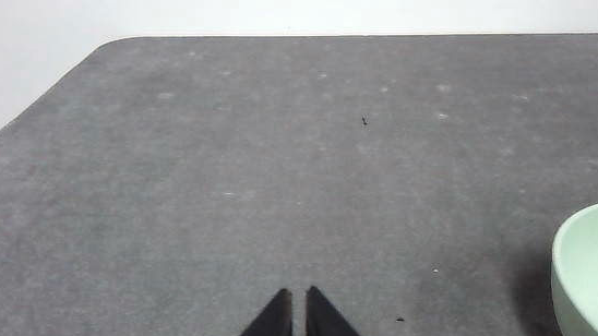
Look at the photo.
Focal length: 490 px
Prompt: If I wanted my jaws lined up with the bowl seen at (595, 273), how far would I slide sideways in m?
Response: right by 0.157 metres

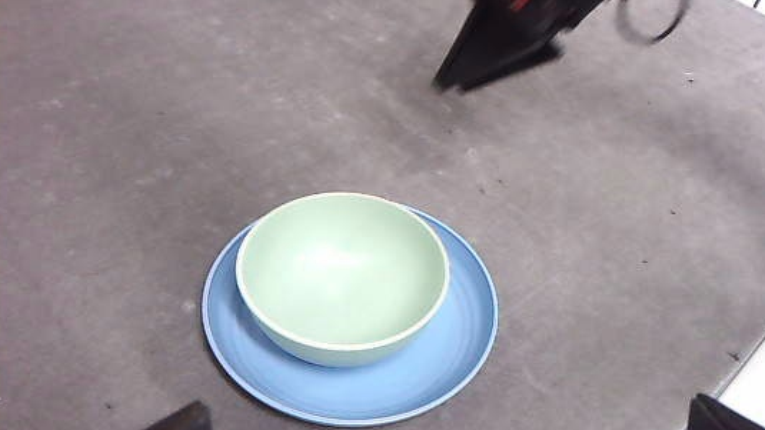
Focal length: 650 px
Prompt: If I wanted my jaws lined up with the blue plate seen at (405, 385), how far would I slide sideways in m?
Response: left by 0.033 metres

